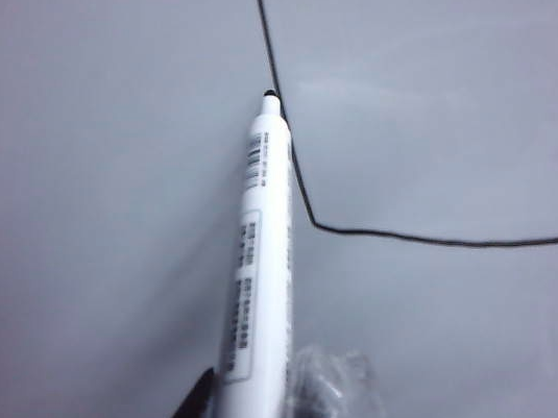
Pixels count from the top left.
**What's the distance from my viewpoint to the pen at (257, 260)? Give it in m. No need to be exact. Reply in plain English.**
From the lens, the pen at (257, 260) is about 0.11 meters away.

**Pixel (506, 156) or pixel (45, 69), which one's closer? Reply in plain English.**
Of the two, pixel (45, 69) and pixel (506, 156), the one nearest the camera is pixel (506, 156).

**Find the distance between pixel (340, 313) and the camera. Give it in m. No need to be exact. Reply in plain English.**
The distance between the lens and pixel (340, 313) is 0.20 meters.

